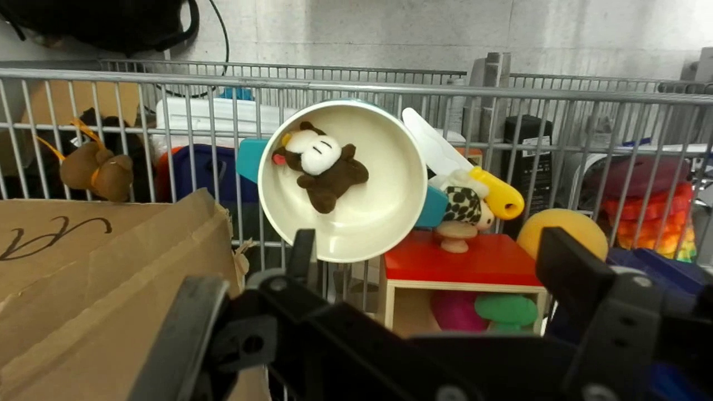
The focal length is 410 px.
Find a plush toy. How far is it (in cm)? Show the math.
Position in the image: (310, 152)
Endpoints: (295, 132), (346, 190)
Size in pixels = √((346 - 295)² + (190 - 132)²) = 77 px
Real size ≈ 6.2 cm
Depth = focal length · real size / size in pixels = 410 · 6.2 / 77 = 33.0 cm
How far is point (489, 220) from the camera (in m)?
0.35
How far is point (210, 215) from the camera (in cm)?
36.2
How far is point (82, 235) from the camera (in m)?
0.31
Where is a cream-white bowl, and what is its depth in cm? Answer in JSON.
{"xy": [370, 221], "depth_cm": 34.9}
